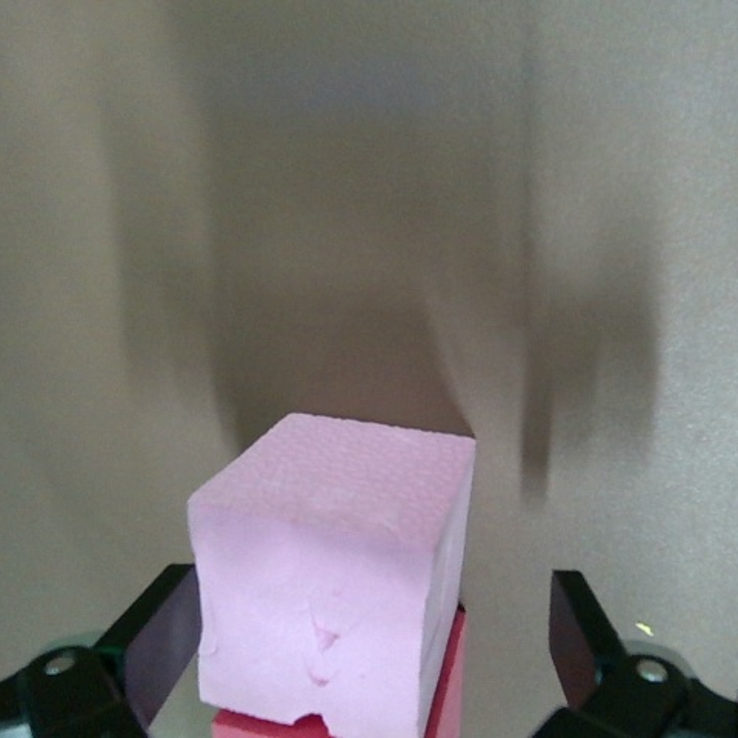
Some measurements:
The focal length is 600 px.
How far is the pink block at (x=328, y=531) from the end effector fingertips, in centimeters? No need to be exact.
About 5 cm straight-line.
